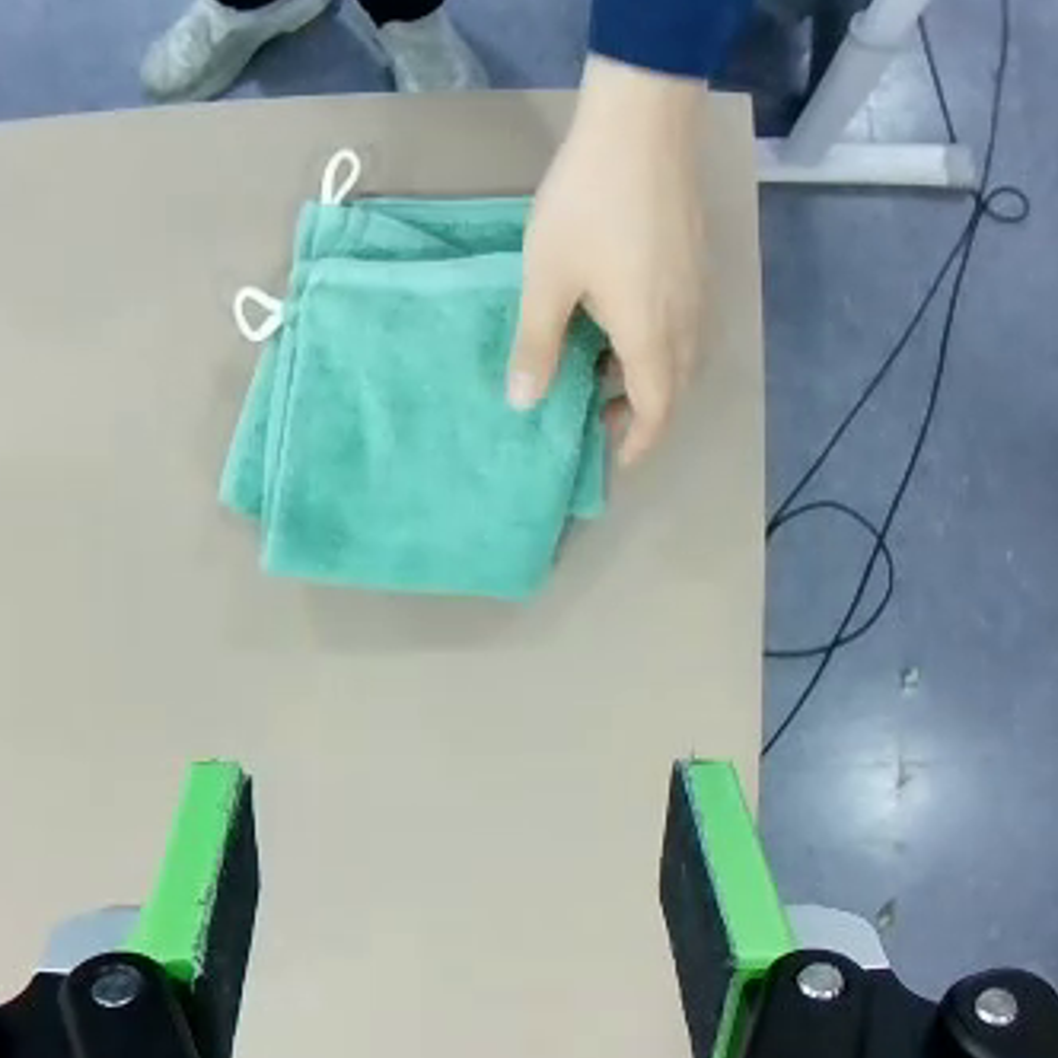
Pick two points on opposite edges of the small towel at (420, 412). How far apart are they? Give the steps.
Physical size ≈ 21.6 cm
Opposite edges: (404, 588), (440, 201)
Size in the image = √((440 - 404)² + (588 - 201)²) = 389 px
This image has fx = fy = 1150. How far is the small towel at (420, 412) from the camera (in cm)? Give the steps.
Distance from the camera = focal length · physical size / size in the image = 1150 · 21.6 / 389 = 63.9 cm
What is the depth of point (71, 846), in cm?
66.0
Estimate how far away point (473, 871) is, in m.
0.636
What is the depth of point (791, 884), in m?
1.486
